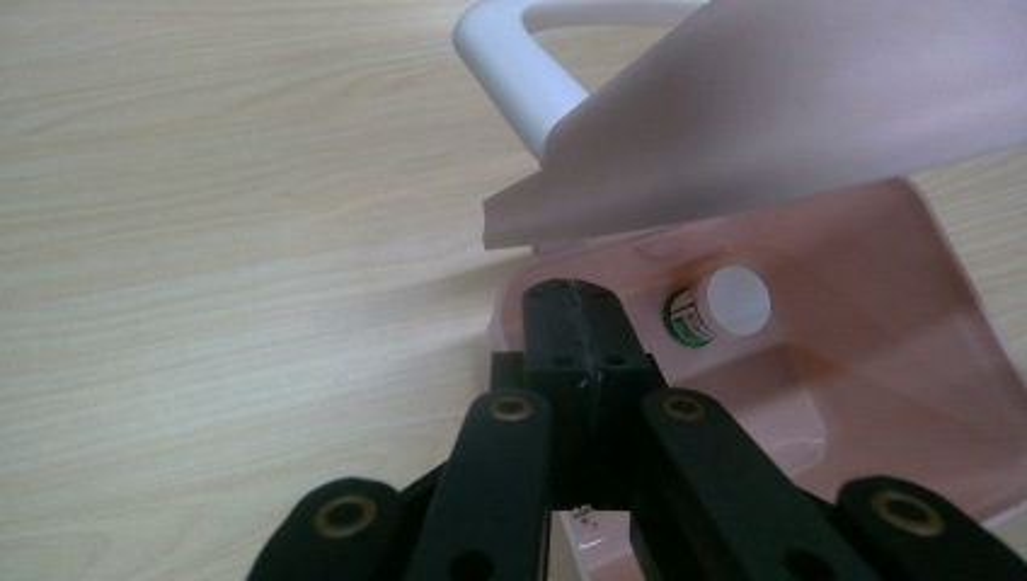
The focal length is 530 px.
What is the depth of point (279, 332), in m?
0.301
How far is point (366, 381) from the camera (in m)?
0.303
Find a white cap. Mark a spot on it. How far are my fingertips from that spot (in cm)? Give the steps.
Where the fingertips would meet: at (558, 325), depth ~ 11.4 cm
White cap: at (732, 289), depth ~ 29.4 cm
Forward = object depth - fingertip depth = 29.4 - 11.4 = 18.0 cm
Right of the fingertips ~ 11.3 cm
Down from the fingertips ~ -0.8 cm
Straight-line distance = sqrt(forward**2 + right**2 + down**2) = sqrt(18.0**2 + 11.3**2 + (-0.8)**2) = 21.3 cm
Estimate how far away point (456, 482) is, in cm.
6.1
